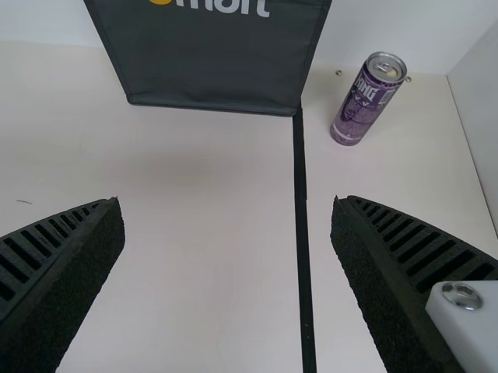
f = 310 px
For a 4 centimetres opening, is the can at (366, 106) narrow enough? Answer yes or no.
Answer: no
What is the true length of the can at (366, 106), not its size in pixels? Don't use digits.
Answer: fifteen centimetres
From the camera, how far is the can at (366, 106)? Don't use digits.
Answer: forty-three centimetres
